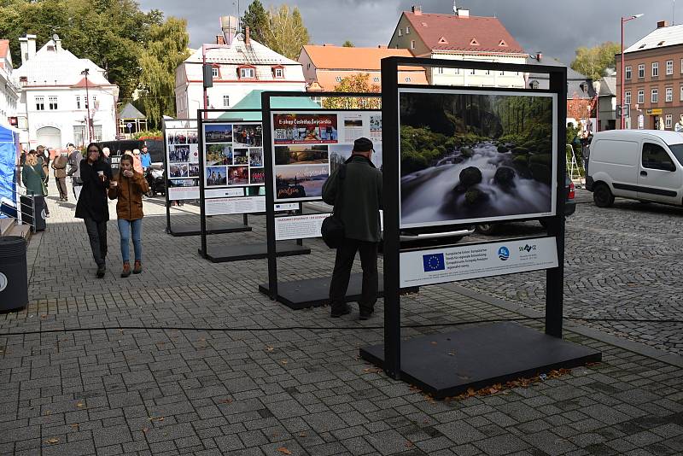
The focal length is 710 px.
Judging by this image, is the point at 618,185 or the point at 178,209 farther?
the point at 178,209

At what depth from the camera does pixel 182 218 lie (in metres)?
19.3

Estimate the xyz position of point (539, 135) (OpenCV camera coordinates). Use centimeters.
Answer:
(170, -80, 607)

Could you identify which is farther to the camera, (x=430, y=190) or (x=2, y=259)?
(x=2, y=259)

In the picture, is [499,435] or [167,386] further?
[167,386]

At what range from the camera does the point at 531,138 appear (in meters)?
6.02

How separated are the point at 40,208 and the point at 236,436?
13867 millimetres

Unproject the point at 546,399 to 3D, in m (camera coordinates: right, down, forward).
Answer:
(1.48, 1.24, 5.10)

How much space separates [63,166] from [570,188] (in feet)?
55.8

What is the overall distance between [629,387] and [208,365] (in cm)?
336

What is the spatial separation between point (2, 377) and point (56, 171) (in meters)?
20.1

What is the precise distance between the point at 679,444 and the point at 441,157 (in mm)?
2609

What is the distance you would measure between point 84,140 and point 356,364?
64.2 meters

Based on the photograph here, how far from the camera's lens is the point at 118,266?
453 inches

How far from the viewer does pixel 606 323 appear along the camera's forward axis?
725 centimetres

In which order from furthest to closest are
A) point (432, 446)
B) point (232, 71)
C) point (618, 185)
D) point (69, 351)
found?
point (232, 71) → point (618, 185) → point (69, 351) → point (432, 446)

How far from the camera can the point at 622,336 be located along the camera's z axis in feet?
22.2

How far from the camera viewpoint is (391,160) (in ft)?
17.5

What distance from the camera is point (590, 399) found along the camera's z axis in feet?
16.6

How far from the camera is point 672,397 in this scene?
16.6ft

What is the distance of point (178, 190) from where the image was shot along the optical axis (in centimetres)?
1577

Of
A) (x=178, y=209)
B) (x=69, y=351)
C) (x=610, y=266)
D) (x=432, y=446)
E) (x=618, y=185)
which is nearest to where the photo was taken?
(x=432, y=446)

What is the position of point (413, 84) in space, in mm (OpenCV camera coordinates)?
(557, -1105, 5453)
